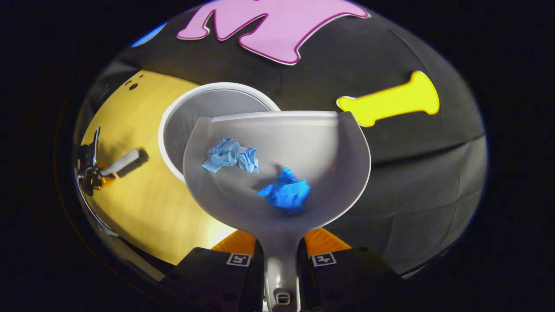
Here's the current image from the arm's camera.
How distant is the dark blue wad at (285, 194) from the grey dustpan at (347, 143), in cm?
10.7 centimeters
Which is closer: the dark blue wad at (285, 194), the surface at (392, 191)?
the dark blue wad at (285, 194)
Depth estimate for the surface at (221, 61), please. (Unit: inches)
11.2 inches
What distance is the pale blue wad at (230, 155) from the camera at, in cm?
16.0 centimeters
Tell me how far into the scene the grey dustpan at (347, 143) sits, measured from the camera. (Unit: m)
0.164 meters
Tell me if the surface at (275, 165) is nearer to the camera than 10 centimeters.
no
